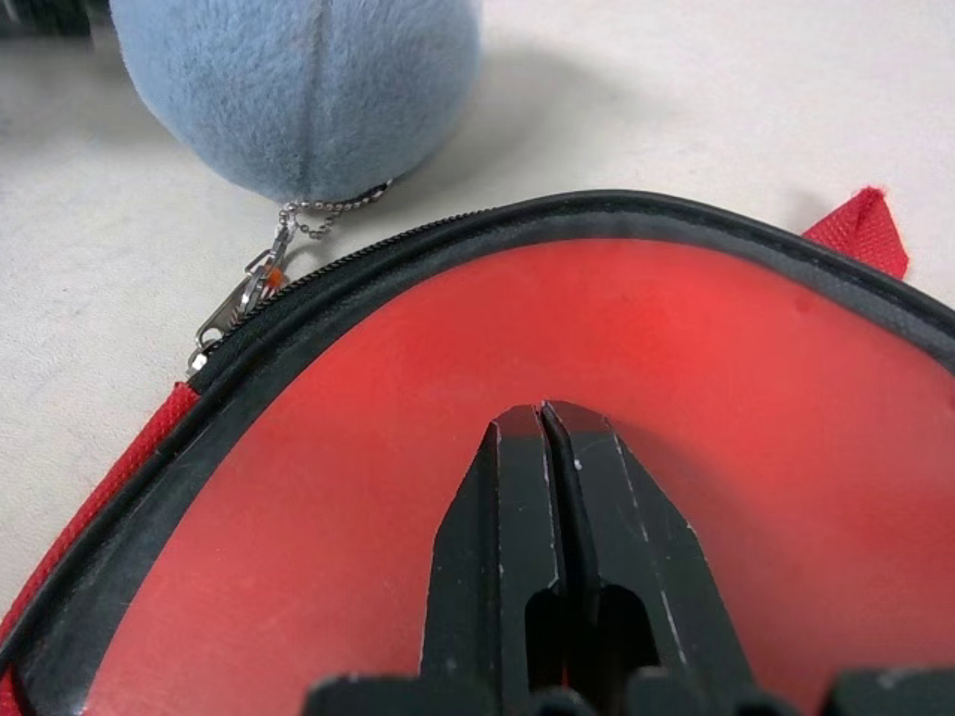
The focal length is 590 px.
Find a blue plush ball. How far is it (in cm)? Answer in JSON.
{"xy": [300, 84], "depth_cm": 10.9}
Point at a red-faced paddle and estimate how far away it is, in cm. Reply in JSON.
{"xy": [627, 358], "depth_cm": 11.2}
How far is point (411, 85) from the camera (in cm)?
11.9
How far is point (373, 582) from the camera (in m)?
0.09
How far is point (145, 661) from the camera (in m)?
0.09
